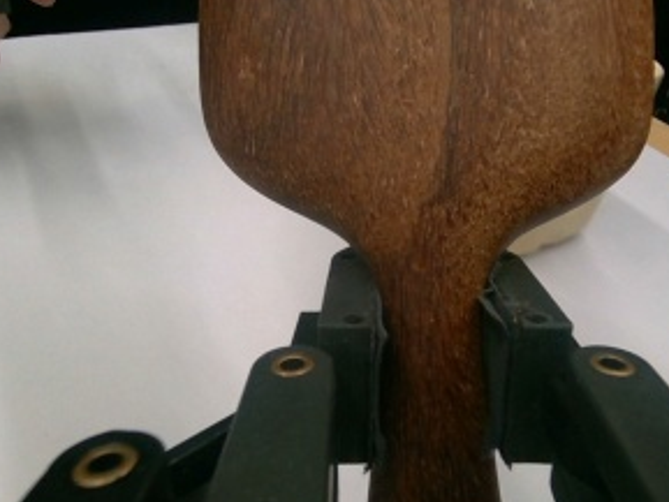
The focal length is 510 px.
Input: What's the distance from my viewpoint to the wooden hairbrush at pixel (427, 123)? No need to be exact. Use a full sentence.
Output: Looking through the camera, the wooden hairbrush at pixel (427, 123) is about 8 cm away.
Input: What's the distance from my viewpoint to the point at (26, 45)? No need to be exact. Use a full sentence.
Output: Looking through the camera, the point at (26, 45) is about 46 cm away.
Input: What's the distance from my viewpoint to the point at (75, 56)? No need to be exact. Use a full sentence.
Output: Looking through the camera, the point at (75, 56) is about 45 cm away.
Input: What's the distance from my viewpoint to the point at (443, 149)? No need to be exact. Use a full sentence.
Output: Looking through the camera, the point at (443, 149) is about 8 cm away.
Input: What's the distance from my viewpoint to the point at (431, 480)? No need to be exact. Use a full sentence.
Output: Looking through the camera, the point at (431, 480) is about 8 cm away.
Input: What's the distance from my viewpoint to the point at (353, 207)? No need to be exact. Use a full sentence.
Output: Looking through the camera, the point at (353, 207) is about 9 cm away.
